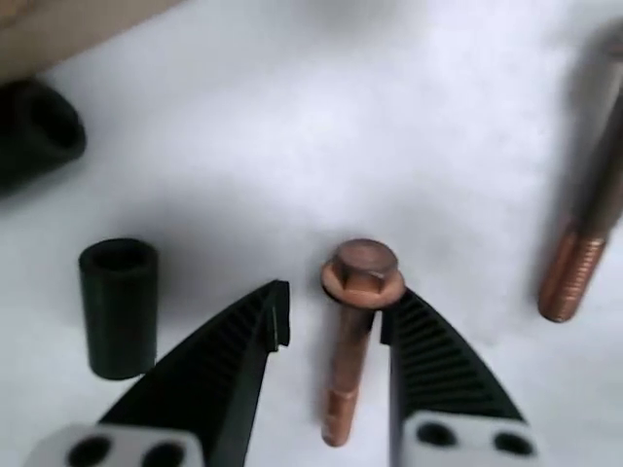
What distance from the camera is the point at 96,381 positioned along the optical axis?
14.0 cm

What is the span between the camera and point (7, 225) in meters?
0.11

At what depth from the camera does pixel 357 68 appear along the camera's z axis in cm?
9.4

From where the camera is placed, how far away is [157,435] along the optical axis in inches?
2.95

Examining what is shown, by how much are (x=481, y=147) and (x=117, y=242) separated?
0.298ft

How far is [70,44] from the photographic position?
3.57 inches

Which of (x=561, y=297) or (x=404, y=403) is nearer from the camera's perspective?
(x=404, y=403)

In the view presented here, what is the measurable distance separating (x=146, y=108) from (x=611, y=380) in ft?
0.51

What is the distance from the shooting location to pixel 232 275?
12.0 centimetres

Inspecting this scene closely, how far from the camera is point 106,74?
96 millimetres

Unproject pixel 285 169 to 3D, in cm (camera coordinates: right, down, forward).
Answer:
(-0.6, -1.5, 10.5)

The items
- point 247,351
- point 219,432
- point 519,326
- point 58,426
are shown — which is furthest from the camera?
point 58,426

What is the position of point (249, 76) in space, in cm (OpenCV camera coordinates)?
(-1.3, -3.4, 9.6)

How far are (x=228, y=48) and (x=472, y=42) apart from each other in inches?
2.01

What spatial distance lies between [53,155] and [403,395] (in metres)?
0.09

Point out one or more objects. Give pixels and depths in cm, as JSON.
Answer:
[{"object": "cardboard box", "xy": [59, 25], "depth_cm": 8.5}, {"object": "black sleeve", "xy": [120, 305], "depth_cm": 10.7}, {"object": "copper bolt", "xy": [352, 331], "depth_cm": 11.5}]

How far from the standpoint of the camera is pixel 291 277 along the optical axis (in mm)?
120

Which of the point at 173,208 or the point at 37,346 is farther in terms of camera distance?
the point at 37,346
